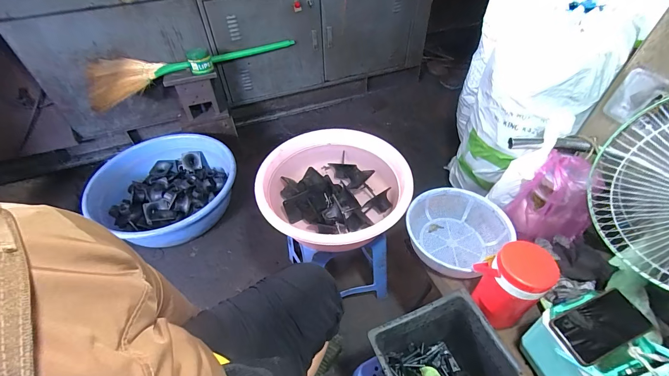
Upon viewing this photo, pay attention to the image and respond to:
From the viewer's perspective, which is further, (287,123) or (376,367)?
(287,123)

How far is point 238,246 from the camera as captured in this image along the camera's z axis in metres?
1.429

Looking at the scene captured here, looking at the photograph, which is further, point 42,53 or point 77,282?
point 42,53

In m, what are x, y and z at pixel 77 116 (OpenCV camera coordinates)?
(-1.380, -0.383, 1.690)

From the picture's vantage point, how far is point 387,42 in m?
1.964

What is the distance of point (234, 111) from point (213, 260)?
0.920m

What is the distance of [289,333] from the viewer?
0.535 meters

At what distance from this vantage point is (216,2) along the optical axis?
1485 mm

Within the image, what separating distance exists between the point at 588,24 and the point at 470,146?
51.0 cm

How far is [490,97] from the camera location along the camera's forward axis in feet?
3.609

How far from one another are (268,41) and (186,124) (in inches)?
24.24

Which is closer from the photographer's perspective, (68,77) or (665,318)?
(665,318)

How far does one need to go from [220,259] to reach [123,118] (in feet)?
3.289

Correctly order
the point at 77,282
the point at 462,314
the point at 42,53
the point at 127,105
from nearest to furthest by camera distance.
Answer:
the point at 77,282
the point at 462,314
the point at 42,53
the point at 127,105

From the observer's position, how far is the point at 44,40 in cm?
142.4

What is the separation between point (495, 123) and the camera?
1.109 m

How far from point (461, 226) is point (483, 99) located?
52.5 cm

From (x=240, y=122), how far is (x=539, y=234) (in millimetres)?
1662

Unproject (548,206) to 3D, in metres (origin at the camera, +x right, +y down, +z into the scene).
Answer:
(0.534, 0.046, 0.784)

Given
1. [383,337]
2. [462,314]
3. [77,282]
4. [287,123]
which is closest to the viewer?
[77,282]

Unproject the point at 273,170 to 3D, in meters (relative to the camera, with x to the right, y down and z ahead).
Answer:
(-0.183, -0.054, 0.944)

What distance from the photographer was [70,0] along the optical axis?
1.337 metres

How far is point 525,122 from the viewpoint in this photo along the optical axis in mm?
1030
